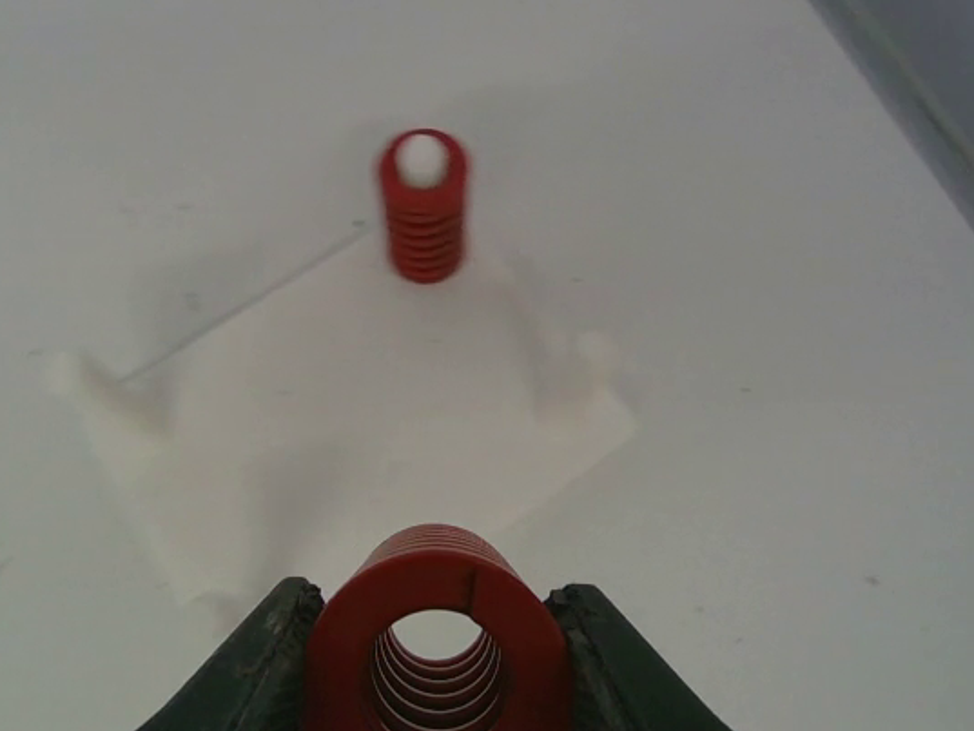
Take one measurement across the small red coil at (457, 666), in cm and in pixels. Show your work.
Actual span ≈ 2.5 cm
Edges: (307, 666), (568, 666)
Span in pixels = 568 − 307 = 261 px
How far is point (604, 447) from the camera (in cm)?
25.3
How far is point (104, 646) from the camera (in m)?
0.240
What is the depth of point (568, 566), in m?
0.245
